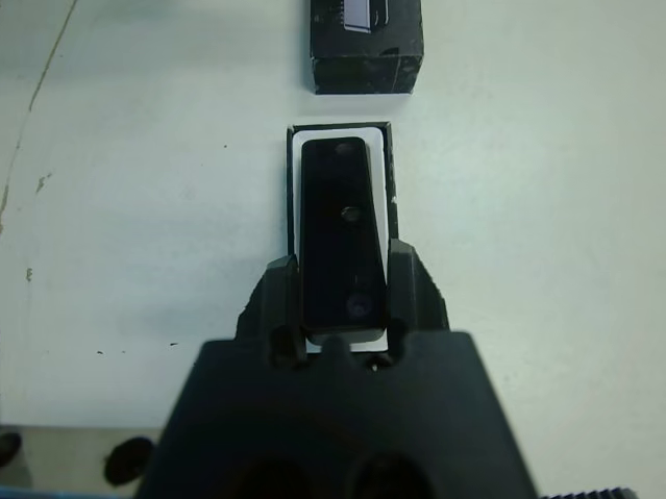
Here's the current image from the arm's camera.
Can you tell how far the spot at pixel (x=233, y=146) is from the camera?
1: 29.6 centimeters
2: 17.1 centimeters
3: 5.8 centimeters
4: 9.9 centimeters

2

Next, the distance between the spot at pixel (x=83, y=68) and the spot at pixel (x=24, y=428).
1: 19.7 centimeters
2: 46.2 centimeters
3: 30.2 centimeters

1

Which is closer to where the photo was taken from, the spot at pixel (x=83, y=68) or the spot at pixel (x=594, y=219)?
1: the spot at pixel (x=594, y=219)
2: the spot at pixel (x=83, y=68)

1

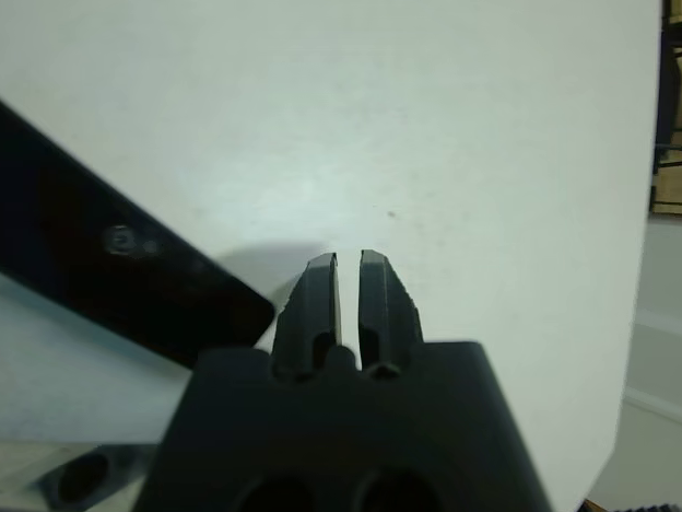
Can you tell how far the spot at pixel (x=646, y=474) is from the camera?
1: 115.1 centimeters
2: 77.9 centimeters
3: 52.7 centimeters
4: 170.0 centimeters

4

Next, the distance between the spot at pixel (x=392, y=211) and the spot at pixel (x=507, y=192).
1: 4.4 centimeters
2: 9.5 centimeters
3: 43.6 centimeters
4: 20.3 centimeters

2

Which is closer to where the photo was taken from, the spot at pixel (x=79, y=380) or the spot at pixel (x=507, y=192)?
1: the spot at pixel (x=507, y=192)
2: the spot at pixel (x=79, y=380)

2

